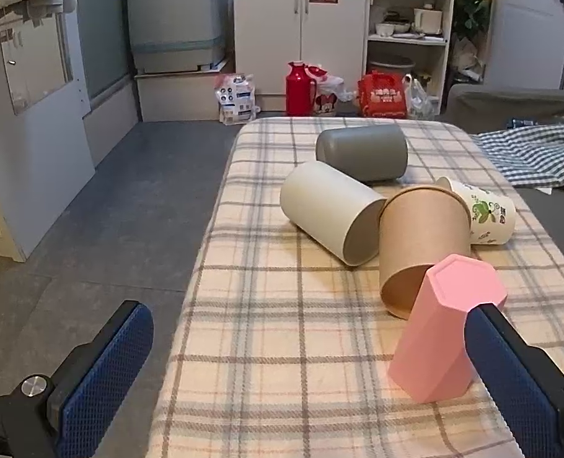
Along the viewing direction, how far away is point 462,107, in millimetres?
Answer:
1069 mm from the camera.
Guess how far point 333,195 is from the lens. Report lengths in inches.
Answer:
13.4 in from the camera.
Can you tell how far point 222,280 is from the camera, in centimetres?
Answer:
It's about 34.7 cm away.
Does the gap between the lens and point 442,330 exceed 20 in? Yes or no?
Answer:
no
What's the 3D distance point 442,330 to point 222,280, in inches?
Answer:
8.1 in or so.
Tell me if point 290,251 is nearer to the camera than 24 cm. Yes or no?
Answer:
no
